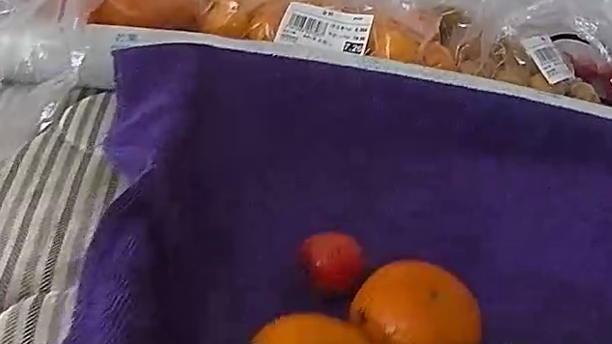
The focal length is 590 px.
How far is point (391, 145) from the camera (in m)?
0.29
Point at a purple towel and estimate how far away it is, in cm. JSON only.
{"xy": [572, 220], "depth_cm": 28.4}
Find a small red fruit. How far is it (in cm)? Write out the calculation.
Location: (331, 255)
Endpoints: (332, 232), (332, 296)
Apparent size = 296 − 232 = 64 px
Physical size ≈ 2.2 cm
Depth = focal length × physical size / apparent size = 590 × 2.2 / 64 = 20.3 cm
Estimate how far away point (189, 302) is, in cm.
18.4
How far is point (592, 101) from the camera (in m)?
0.37
